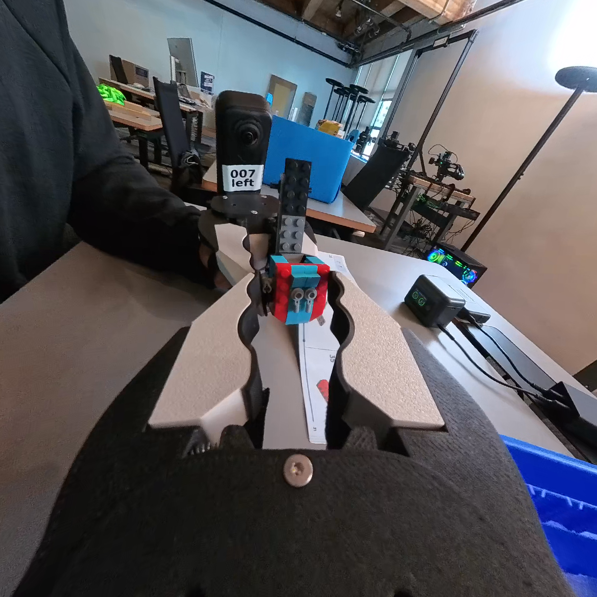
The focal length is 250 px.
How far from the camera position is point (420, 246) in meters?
2.69

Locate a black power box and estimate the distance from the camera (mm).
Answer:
[432, 300], 397 mm

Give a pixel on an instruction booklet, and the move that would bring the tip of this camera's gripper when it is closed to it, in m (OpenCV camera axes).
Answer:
[318,349], offset (0.024, 0.072, 0.133)

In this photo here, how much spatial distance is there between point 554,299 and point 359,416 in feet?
9.70

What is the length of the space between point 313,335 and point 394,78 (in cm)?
662.3

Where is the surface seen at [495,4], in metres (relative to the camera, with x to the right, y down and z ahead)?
(2.230, -3.325, 2.836)

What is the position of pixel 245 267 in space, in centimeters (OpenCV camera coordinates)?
(-3.6, -2.1, 17.2)

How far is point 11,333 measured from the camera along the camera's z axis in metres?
0.20

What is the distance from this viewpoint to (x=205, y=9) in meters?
4.69

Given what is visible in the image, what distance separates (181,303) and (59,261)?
14.5 cm

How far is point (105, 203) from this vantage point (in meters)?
0.30

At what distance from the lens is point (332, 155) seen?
3.539 ft

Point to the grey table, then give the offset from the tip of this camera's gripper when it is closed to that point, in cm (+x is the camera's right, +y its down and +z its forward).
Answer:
(97,307), offset (-19.8, 2.3, 9.5)

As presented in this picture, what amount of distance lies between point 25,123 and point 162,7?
22.905 ft

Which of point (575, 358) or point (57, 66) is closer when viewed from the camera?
point (57, 66)

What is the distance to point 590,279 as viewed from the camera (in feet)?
6.33

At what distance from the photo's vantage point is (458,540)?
1.67 inches

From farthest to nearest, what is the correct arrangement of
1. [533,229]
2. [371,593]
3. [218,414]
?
[533,229], [218,414], [371,593]

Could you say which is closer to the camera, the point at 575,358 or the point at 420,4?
the point at 575,358

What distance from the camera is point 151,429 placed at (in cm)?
6.1
